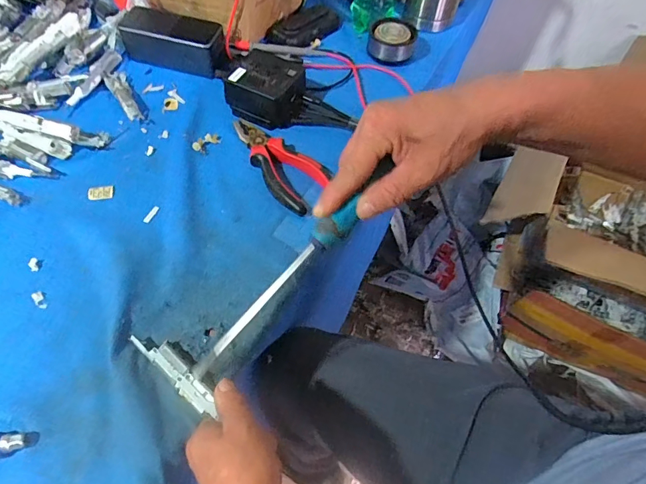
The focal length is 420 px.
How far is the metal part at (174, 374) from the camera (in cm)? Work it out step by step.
Edges: (135, 336), (211, 418)
True span ≈ 9.5 cm
Span in pixels = √((211 − 135)² + (418 − 336)²) = 112 px
Distance = focal length × true span ÷ span in pixels = 420 × 9.5 ÷ 112 = 35.6 cm
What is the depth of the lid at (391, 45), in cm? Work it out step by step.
Edges: (367, 41), (416, 41)
True span ≈ 7.1 cm
Span in pixels = 416 − 367 = 49 px
Distance = focal length × true span ÷ span in pixels = 420 × 7.1 ÷ 49 = 60.9 cm
